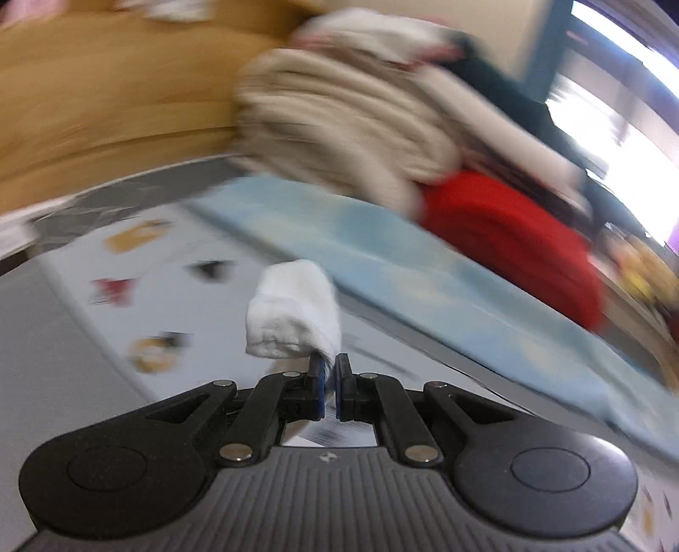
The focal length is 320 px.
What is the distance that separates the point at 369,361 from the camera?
0.456 metres

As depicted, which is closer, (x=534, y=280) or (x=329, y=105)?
(x=534, y=280)

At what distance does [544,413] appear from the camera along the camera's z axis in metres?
0.457

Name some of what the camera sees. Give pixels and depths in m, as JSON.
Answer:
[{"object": "wooden board", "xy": [106, 106], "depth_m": 0.480}]

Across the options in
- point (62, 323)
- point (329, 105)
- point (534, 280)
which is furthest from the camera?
point (329, 105)

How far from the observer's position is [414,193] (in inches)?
27.90

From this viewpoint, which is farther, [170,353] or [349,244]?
[349,244]

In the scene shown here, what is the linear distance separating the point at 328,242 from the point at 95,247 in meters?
0.465

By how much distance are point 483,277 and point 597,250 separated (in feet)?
1.558

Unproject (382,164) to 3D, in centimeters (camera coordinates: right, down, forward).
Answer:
(11.8, -27.7, 69.0)

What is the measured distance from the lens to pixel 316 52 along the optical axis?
69.0cm

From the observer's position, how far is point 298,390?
10.3cm

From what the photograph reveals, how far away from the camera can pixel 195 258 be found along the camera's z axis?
20.45 inches

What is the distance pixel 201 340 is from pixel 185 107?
64.4cm

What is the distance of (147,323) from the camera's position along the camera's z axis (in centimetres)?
38.3

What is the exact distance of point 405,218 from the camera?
26.46 inches

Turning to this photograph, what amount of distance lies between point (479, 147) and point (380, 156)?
25.1 cm

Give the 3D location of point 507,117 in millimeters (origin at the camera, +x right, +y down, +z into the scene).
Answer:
(471, -446, 665)
